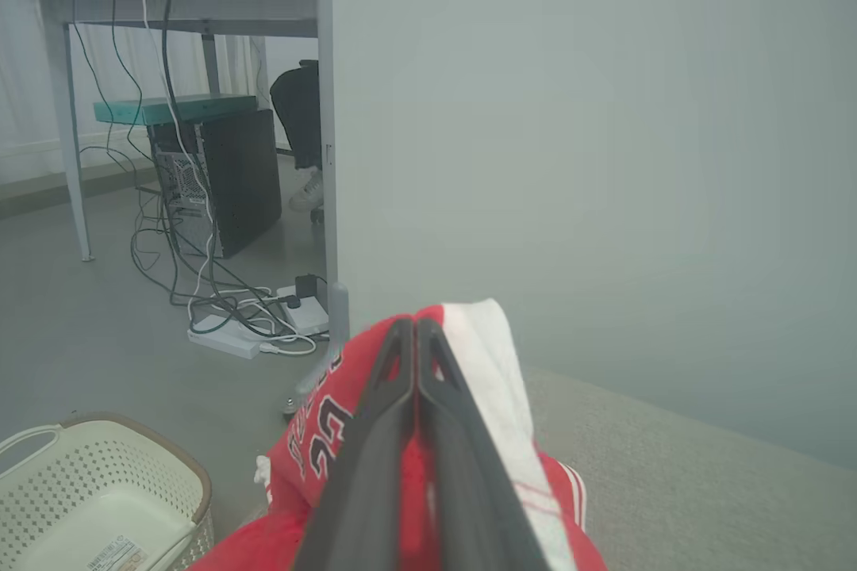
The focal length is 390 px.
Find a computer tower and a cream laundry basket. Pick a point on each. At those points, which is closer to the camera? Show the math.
Computer tower: pixel (228, 141), depth ≈ 130.5 cm
Cream laundry basket: pixel (98, 506), depth ≈ 59.6 cm
Compare the depths: 59.6 < 130.5
Answer: cream laundry basket
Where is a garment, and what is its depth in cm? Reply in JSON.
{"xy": [296, 86], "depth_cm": 128.7}
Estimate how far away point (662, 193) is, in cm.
50.5
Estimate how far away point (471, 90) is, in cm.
54.1
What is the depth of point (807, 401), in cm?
53.5
